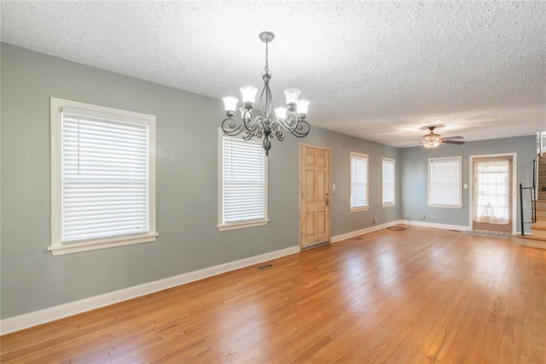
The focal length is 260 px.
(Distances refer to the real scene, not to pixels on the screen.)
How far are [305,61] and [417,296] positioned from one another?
303 centimetres

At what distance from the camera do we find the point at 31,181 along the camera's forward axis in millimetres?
2518

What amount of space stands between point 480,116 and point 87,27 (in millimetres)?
5942

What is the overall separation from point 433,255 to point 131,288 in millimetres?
5122

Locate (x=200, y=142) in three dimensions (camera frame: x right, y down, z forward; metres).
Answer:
(-1.04, -0.57, 3.75)

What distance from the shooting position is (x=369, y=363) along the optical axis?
6.51ft

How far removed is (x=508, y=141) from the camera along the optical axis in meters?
6.84

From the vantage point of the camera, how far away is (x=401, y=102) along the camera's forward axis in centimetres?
403

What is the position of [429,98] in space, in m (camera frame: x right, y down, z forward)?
(2.30, -1.22, 3.81)

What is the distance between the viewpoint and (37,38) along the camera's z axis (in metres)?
2.32

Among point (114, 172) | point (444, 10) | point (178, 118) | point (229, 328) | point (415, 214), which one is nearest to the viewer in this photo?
point (444, 10)

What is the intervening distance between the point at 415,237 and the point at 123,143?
674 cm

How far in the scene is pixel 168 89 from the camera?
3.45m

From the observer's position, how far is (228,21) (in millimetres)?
2021

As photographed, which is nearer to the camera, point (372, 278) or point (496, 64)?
point (496, 64)

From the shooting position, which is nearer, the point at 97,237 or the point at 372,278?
the point at 97,237

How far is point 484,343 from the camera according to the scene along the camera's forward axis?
7.34ft

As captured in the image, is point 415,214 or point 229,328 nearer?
point 229,328

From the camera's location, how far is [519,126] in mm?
5477

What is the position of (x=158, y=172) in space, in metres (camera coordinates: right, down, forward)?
(-1.47, -0.13, 3.33)

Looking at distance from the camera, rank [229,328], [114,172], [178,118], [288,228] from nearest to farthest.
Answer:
[229,328] < [114,172] < [178,118] < [288,228]

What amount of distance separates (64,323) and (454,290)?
444 centimetres

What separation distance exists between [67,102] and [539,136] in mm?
9100
